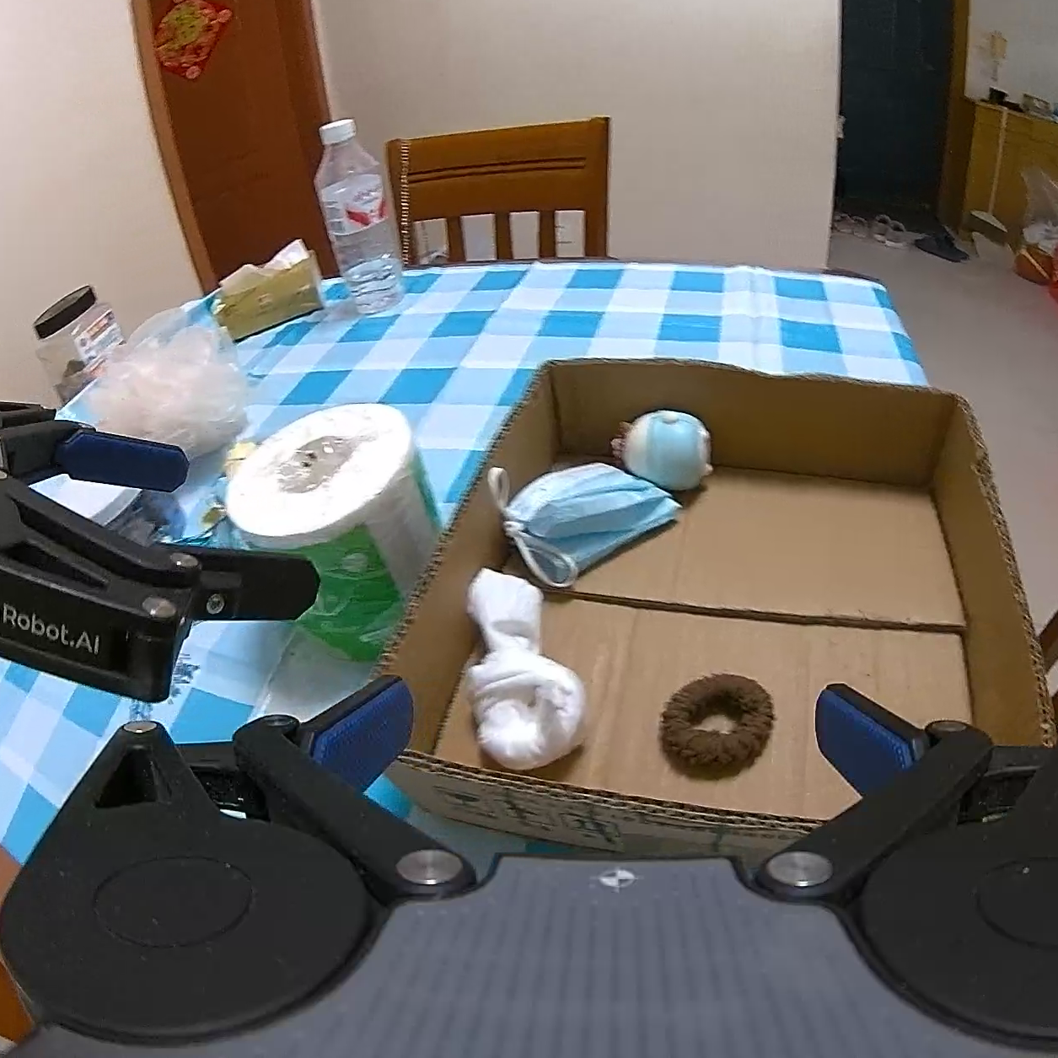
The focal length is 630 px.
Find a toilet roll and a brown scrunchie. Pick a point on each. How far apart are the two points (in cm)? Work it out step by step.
Toilet roll: at (335, 489), depth ≈ 25.7 cm
Brown scrunchie: at (729, 694), depth ≈ 25.8 cm
Difference in the image plane ≈ 19.2 cm
Depth difference = 25.8 - 25.7 = 0.1 cm
Distance = √(difference in the image plane² + depth difference²) = √(19.2² + 0.1²) = 19.2 cm
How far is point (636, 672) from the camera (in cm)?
28.3
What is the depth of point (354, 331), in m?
0.588
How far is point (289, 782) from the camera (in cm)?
7.5
